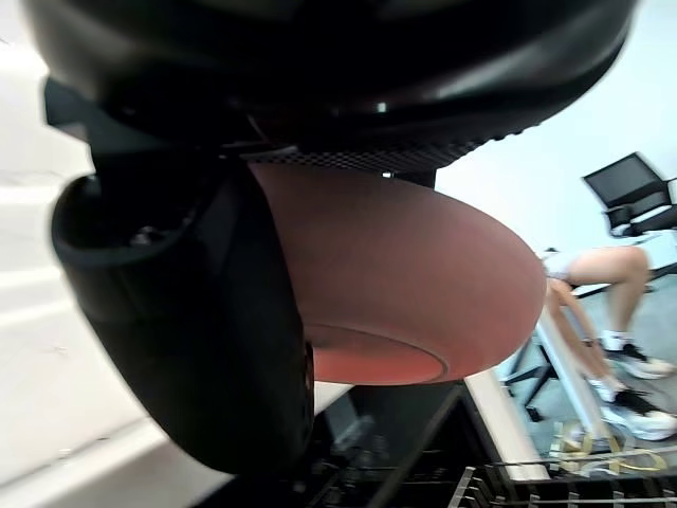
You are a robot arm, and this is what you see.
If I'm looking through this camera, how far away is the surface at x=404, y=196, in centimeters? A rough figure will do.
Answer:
8
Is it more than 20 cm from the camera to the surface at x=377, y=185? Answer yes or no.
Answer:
No.
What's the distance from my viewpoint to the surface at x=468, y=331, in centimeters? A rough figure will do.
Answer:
9
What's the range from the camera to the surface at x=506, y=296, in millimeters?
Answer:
92
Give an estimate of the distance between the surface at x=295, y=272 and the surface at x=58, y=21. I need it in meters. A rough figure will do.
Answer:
0.06
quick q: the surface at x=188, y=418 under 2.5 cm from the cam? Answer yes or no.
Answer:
No.
